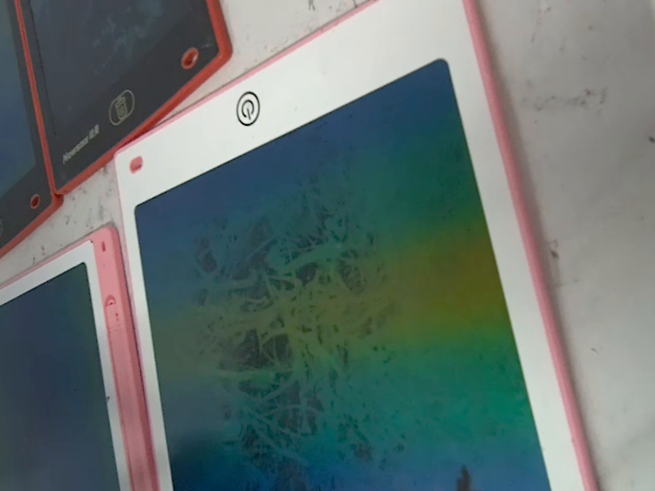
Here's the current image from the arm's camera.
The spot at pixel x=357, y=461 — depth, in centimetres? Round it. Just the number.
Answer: 19
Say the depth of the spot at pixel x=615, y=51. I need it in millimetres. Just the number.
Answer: 141
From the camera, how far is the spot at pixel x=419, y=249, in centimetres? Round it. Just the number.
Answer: 18
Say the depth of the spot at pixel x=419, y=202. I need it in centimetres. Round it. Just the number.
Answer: 18
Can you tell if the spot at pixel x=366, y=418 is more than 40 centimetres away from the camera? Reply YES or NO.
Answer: NO
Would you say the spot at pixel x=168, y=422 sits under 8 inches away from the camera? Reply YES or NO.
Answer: NO
